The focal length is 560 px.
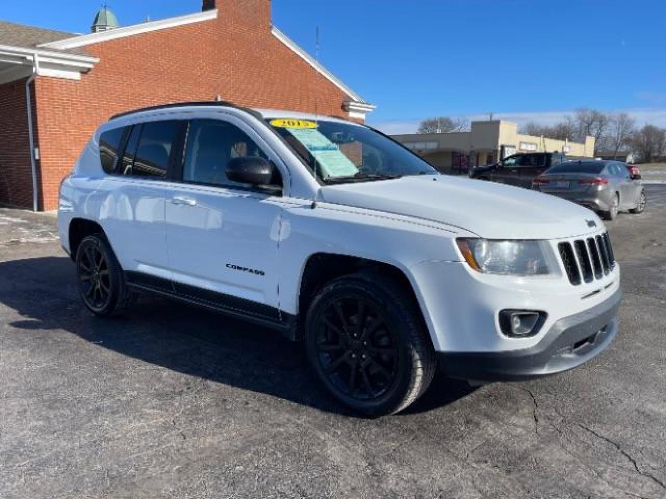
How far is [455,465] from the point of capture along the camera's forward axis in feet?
9.36

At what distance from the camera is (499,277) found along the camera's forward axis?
2896mm

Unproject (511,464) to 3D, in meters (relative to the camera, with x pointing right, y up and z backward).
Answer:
(0.91, -1.10, -2.87)

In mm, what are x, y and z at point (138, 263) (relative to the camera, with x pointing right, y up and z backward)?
(-1656, -116, -4781)

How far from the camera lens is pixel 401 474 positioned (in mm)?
2771

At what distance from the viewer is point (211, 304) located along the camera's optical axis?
4.18 meters

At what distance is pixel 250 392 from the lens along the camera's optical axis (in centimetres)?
370

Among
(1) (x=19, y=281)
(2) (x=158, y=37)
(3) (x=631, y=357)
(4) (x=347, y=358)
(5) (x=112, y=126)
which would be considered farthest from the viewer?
(2) (x=158, y=37)

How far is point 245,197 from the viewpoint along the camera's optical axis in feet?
12.5

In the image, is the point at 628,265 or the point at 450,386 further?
the point at 628,265

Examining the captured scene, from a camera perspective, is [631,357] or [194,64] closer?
[631,357]

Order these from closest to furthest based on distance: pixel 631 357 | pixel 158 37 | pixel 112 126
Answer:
pixel 631 357 < pixel 112 126 < pixel 158 37

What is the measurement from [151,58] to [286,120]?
1309 cm

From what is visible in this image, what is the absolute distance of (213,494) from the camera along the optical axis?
2609 mm

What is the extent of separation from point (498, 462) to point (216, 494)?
142 cm

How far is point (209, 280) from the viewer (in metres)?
4.14

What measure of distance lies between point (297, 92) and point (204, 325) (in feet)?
53.2

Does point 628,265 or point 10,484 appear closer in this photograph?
point 10,484

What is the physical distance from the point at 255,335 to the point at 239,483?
224 centimetres

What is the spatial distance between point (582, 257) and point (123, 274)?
3.77 m

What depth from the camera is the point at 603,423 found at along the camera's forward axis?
3.32m

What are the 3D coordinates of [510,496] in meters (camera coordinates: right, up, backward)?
(0.82, -1.14, -2.61)

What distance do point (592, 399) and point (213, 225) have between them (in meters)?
2.80
